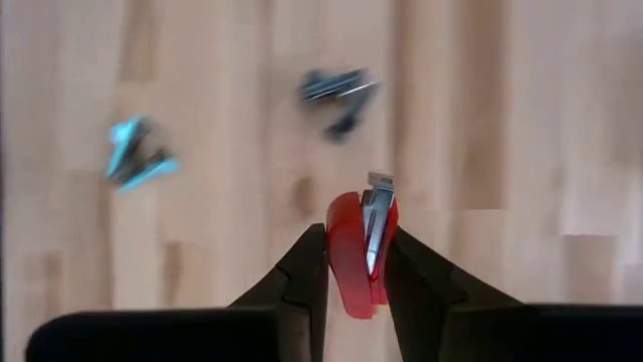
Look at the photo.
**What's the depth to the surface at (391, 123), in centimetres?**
Looks like 24.3 centimetres.

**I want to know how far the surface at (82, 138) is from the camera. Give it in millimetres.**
255 millimetres.

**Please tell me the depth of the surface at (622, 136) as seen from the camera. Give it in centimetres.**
The surface at (622, 136) sits about 23.5 centimetres away.

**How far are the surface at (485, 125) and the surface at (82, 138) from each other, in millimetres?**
Somewhere around 311 millimetres.

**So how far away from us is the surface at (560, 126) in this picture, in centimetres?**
It's about 23.7 centimetres away.

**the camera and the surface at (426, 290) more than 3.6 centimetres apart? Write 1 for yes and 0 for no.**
1

